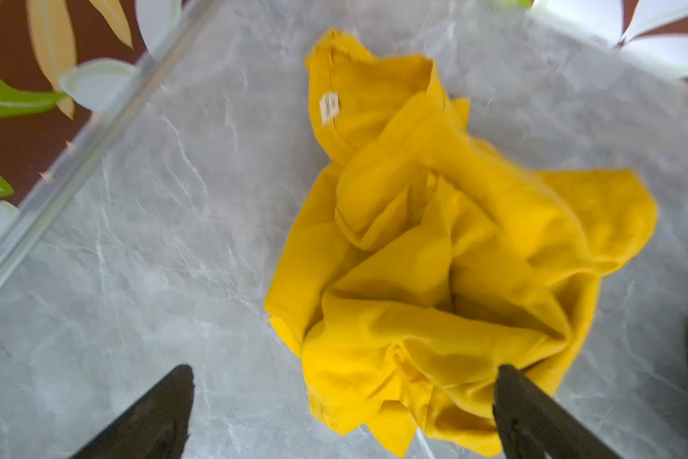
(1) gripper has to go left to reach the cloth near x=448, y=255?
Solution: Nope.
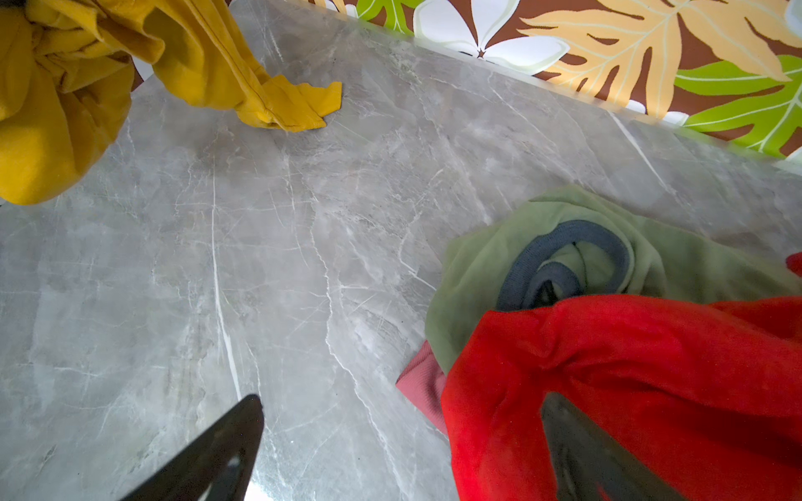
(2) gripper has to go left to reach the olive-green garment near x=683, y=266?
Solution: Nope.
